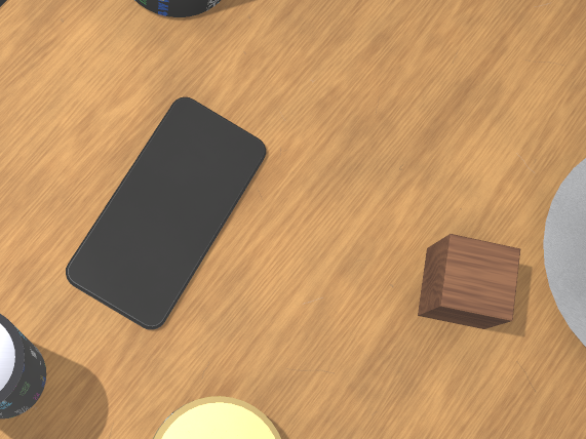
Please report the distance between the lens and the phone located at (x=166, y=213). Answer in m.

Approx. 0.590 meters

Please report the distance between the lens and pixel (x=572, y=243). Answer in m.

Approx. 0.635 meters

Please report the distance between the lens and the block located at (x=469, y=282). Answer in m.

Approx. 0.574 meters

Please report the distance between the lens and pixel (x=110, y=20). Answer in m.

Approx. 0.623 meters

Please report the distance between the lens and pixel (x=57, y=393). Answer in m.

Approx. 0.558 meters

